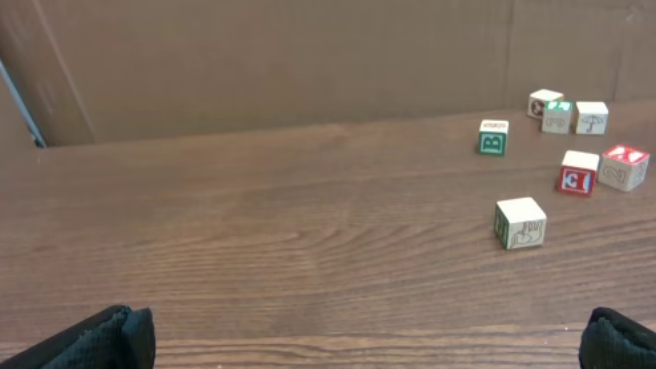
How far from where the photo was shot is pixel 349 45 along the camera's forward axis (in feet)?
1.90

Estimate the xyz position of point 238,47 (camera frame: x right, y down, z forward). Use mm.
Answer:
(-124, -191, 603)

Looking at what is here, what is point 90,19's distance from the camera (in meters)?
0.61

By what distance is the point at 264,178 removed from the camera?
0.51 m

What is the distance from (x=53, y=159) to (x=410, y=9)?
0.55 m

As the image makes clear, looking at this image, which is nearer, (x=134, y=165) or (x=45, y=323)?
(x=45, y=323)

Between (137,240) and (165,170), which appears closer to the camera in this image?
(137,240)

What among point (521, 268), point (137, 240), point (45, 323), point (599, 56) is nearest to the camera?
point (521, 268)

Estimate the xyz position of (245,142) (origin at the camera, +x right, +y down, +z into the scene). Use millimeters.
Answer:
(-114, -58, 607)

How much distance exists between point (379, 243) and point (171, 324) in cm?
17.7

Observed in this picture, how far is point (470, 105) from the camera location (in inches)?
23.47

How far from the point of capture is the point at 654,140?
0.46 meters

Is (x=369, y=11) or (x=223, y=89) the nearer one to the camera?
(x=369, y=11)

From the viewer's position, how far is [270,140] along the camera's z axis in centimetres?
60.4

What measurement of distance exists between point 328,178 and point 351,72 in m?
0.19

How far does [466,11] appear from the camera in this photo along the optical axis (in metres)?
0.53

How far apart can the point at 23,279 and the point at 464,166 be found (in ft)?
1.47

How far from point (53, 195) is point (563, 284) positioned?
0.57m

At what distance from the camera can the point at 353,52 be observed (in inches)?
22.93

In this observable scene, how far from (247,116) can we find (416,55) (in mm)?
264

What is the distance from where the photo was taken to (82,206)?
51.4 centimetres

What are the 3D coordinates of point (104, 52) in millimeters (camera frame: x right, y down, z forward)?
(-324, -192, 639)

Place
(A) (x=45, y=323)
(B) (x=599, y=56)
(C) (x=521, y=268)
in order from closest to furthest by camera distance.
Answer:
(C) (x=521, y=268)
(A) (x=45, y=323)
(B) (x=599, y=56)
